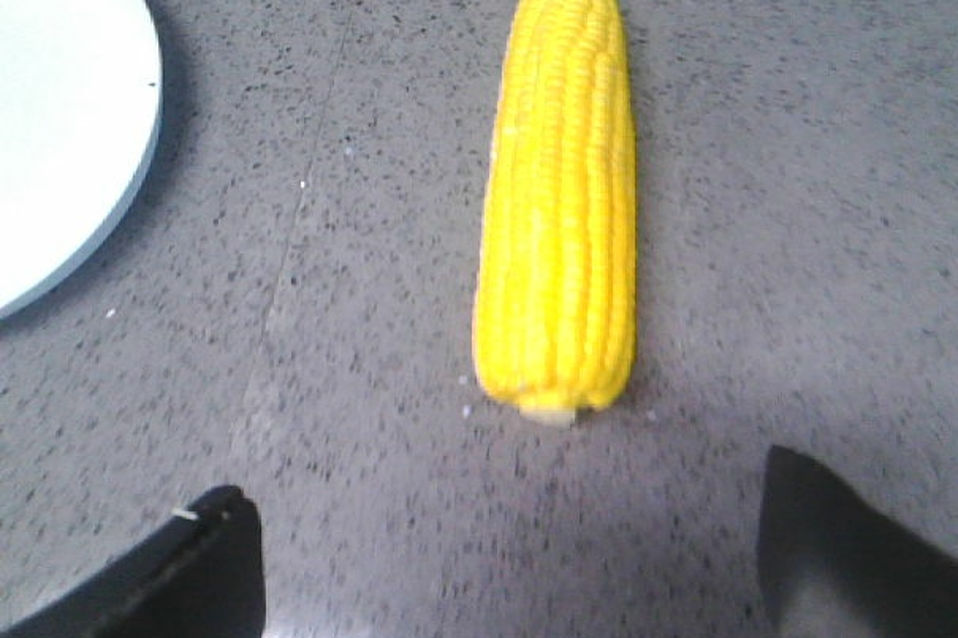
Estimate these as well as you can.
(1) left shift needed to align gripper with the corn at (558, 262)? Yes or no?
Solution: No.
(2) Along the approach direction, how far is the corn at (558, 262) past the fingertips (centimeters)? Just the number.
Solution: 13.1
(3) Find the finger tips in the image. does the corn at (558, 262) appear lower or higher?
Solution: Higher.
